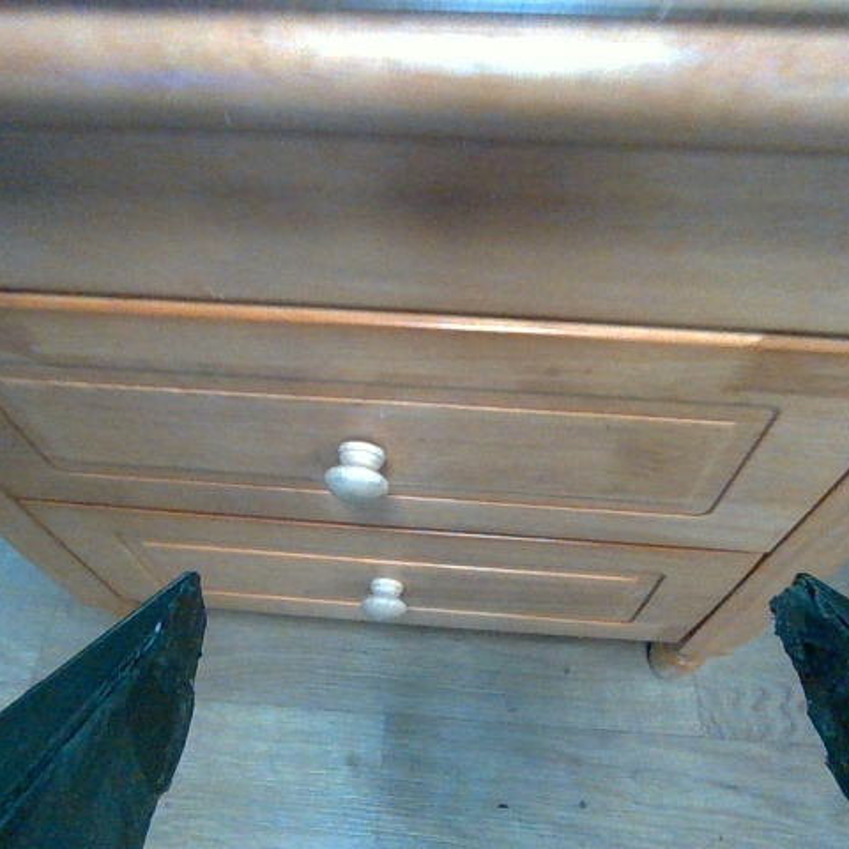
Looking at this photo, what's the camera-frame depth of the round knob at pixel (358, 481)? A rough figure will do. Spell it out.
twenty-six centimetres

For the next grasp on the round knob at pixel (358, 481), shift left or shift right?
left

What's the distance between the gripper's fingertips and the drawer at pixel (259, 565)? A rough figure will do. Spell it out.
thirty-one centimetres

